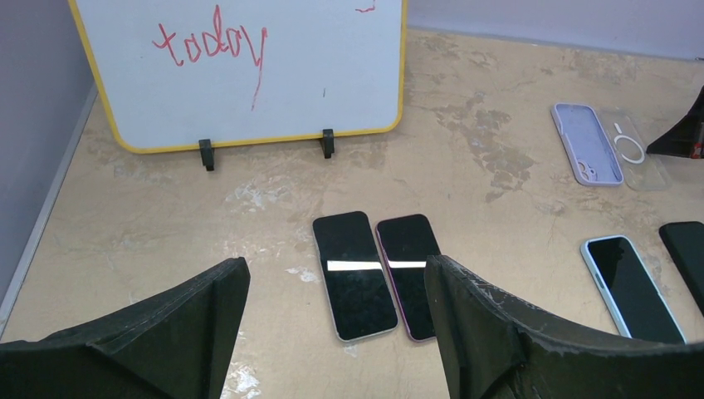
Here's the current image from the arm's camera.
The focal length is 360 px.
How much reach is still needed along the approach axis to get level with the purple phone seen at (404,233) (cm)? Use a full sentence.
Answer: Measured along the approach axis, the fingertips are short of the purple phone seen at (404,233) by 18.7 centimetres.
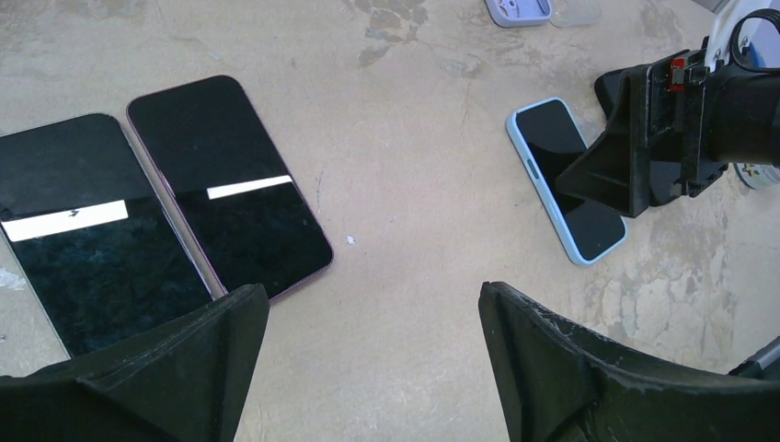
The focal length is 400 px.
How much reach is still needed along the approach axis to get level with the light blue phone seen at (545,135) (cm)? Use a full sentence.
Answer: Measured along the approach axis, the fingertips are short of the light blue phone seen at (545,135) by 21.9 centimetres.
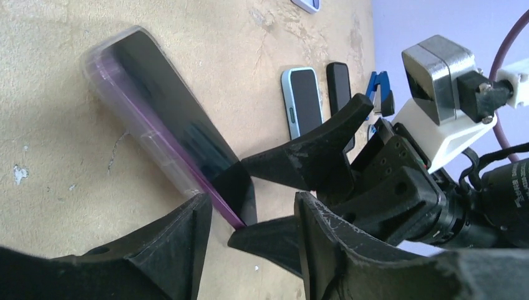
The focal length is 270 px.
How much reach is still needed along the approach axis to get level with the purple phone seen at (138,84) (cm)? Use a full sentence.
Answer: Measured along the approach axis, the fingertips are short of the purple phone seen at (138,84) by 3.4 centimetres.
